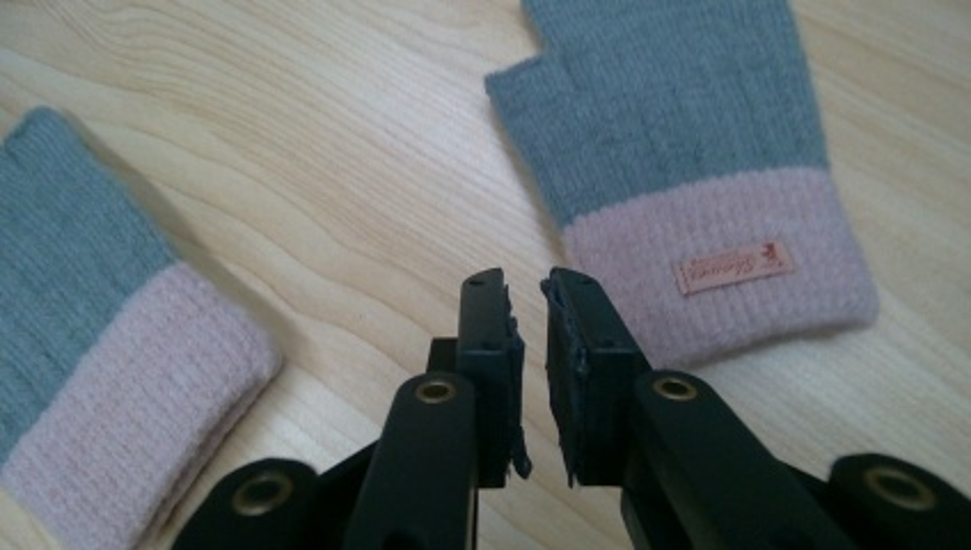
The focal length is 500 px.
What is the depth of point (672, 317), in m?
0.150
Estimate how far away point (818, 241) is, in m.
0.150
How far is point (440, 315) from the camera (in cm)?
16.5
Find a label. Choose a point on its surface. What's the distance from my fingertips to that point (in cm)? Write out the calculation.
Where the fingertips would meet: pixel (524, 303), depth: about 11.2 cm
Label: pixel (736, 266), depth: about 15.0 cm
Forward = object depth - fingertip depth = 15.0 - 11.2 = 3.8 cm
Right of the fingertips: about 6.7 cm
Down from the fingertips: about -0.9 cm
Straight-line distance = sqrt(forward^2 + right^2 + down^2) = sqrt(3.8^2 + 6.7^2 + (-0.9)^2) = 7.8 cm
